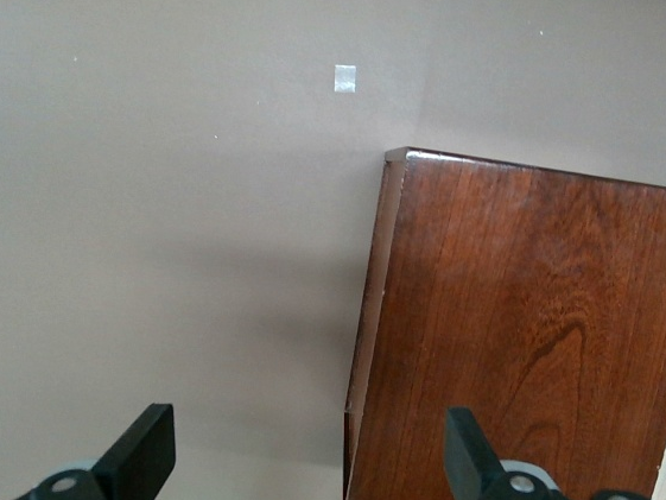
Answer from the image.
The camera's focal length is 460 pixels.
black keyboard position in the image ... No black keyboard visible.
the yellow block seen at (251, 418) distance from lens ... Not found.
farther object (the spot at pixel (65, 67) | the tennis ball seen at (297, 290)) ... No tennis ball in view.
